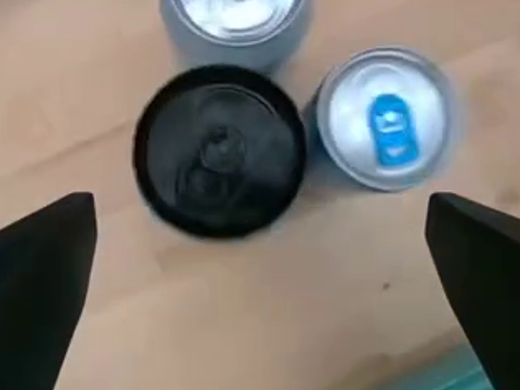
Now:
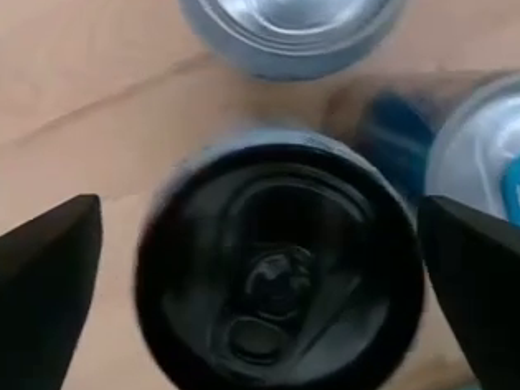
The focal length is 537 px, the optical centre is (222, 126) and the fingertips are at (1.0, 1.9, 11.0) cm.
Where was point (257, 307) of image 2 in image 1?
[206, 165]
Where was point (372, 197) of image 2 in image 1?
[274, 105]
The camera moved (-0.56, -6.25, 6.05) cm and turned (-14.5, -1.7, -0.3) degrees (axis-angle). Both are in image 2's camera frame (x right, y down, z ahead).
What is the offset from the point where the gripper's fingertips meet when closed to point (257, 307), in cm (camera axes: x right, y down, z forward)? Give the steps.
In image 1: (206, 165)
Lens distortion: small
Without the rotation = (206, 165) rotated by (14.5, 1.7, 0.3) degrees = (222, 28)
Disparity in y = 28 - 307 = -279 px
Pixels from centre = 28 - 126 = -98 px
Depth = (focal length × move down - pixels from centre × move ahead) / disparity = (537 × (-6.25) - (-98) × 6.05) / (-279) = (-3356.25 - (-592.9)) / (-279) = -2763.35 / (-279) = 9.9 cm
Right of the camera = (x - centre x) × depth / focal length = (257 - 222) × 9.9 / 537 = 0.6 cm
Down from the camera = (y - centre y) × depth / focal length = (307 - 126) × 9.9 / 537 = 3.3 cm
From the fingertips = (right, down, depth) - fingertips = (0.6, 3.3, 9.9) - (1.0, 1.9, 11.0) = (-0.4, 1.4, -1.1) cm
Between the fingers? maybe
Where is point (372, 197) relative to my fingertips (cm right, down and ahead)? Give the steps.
In image 1: (274, 105)
Lens distortion: small
Without the rotation = (274, 105) rotated by (14.5, 1.7, 0.3) degrees = (293, -36)
Disparity in y = -36 - 197 = -233 px
Pixels from centre = -36 - 126 = -162 px
Depth = (focal length × move down - pixels from centre × move ahead) / disparity = (537 × (-6.25) - (-162) × 6.05) / (-233) = (-3356.25 - (-980.1)) / (-233) = -2376.15 / (-233) = 10.2 cm
Right of the camera = (x - centre x) × depth / focal length = (372 - 222) × 10.2 / 537 = 2.8 cm
Down from the camera = (y - centre y) × depth / focal length = (197 - 126) × 10.2 / 537 = 1.3 cm
From the fingertips = (right, down, depth) - fingertips = (2.8, 1.3, 10.2) - (1.0, 1.9, 11.0) = (1.8, -0.6, -0.8) cm
Between the fingers? yes
